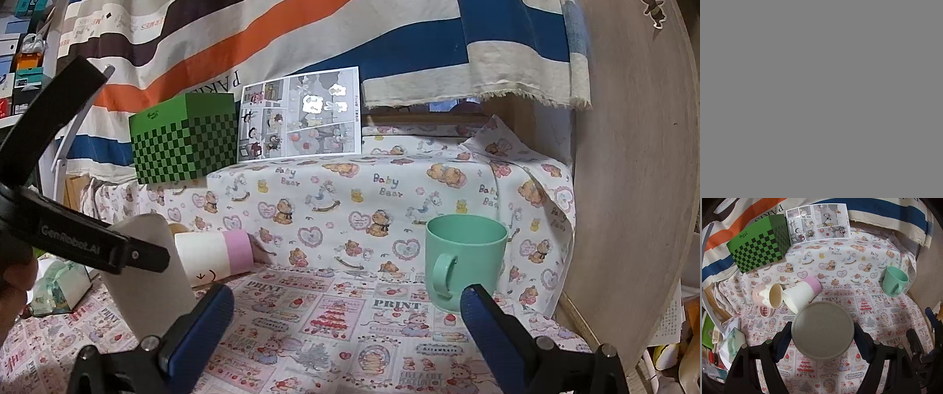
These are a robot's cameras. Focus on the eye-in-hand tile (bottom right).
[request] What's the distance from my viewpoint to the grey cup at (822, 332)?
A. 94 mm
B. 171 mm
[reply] A
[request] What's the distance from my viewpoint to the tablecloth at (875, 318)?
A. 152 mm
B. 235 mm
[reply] B
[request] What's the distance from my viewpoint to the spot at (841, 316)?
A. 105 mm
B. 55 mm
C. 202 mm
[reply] A
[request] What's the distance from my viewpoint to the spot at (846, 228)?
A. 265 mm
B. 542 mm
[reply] A
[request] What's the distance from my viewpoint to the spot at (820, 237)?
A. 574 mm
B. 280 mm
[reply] B
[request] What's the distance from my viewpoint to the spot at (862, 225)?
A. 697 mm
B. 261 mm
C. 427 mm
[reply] B
